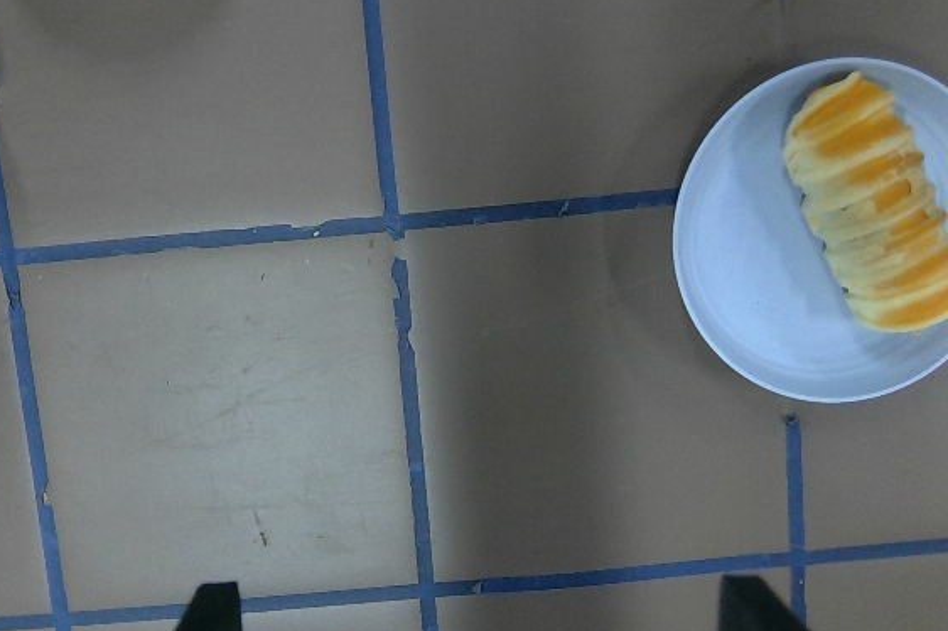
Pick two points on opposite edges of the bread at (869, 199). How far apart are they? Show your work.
Physical span ≈ 14.9 cm
Opposite edges: (825, 86), (921, 330)
Span in pixels = √((921 - 825)² + (330 - 86)²) = 262 px
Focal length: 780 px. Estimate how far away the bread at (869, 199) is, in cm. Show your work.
Distance = focal length · physical span / span in pixels = 780 · 14.9 / 262 = 44.4 cm
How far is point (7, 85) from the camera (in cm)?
47.0
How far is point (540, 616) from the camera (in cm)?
51.2
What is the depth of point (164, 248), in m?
0.483
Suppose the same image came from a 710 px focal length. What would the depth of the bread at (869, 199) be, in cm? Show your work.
Distance = focal length · physical span / span in pixels = 710 · 14.9 / 262 = 40.4 cm
